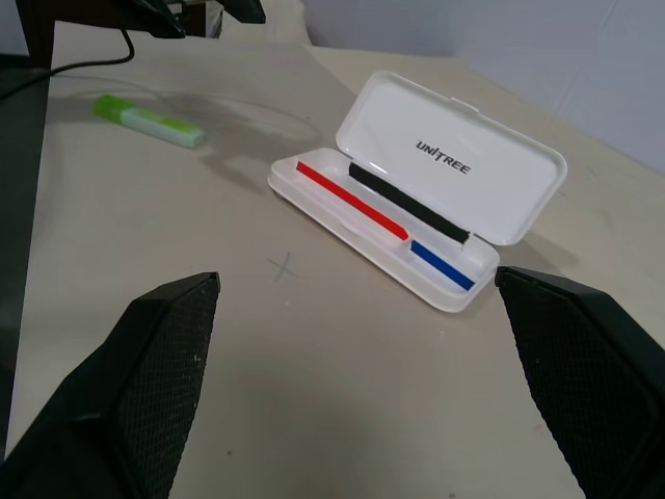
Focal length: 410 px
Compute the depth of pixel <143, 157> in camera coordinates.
37.8 cm.
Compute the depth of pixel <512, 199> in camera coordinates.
33.2 cm.
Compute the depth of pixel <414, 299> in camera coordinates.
29.6 cm.
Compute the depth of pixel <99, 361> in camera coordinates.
6.2 cm.
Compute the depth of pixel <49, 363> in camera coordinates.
21.1 cm.
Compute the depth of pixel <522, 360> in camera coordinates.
9.2 cm.
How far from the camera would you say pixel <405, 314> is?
28.4 cm.
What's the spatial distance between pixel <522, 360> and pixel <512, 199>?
27.1 cm.
